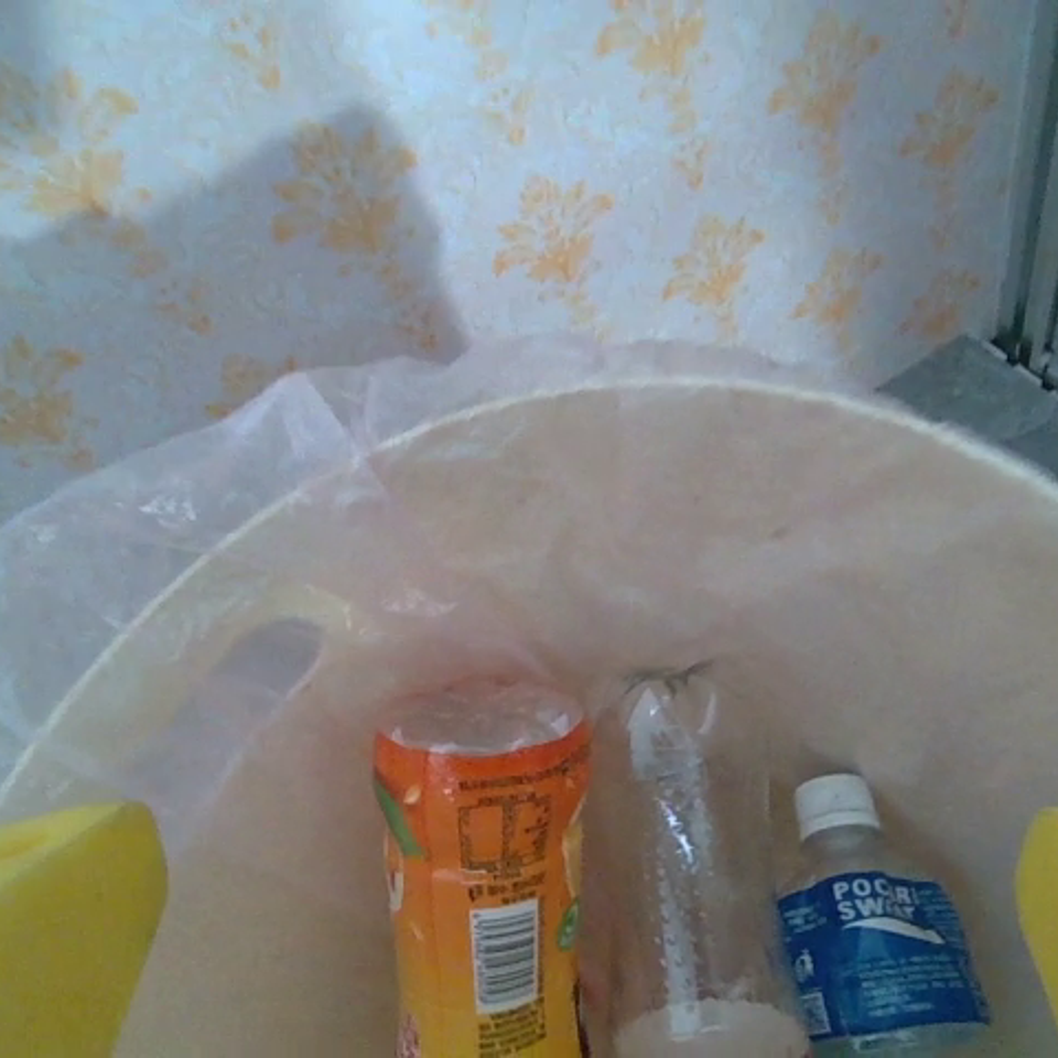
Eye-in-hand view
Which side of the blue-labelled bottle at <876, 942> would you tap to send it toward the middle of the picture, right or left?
right
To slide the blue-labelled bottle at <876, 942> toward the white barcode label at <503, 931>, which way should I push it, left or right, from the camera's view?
left
